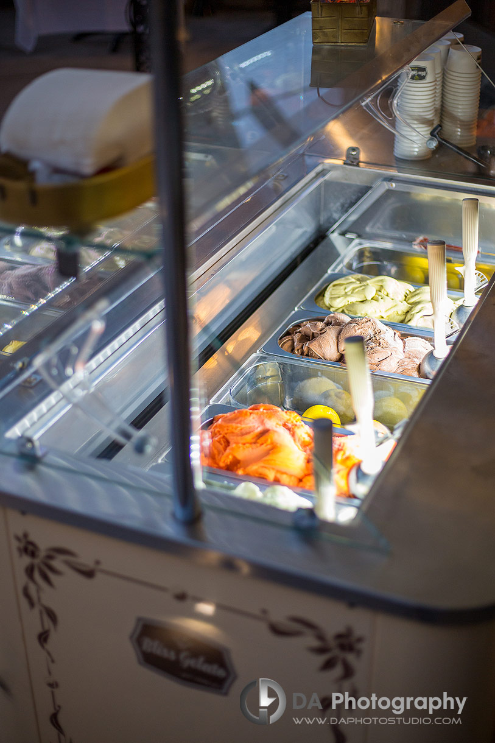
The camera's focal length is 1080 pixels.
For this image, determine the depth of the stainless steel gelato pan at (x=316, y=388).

197 cm

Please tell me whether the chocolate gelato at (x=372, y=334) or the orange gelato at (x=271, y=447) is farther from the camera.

the chocolate gelato

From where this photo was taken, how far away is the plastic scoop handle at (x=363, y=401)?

148 cm

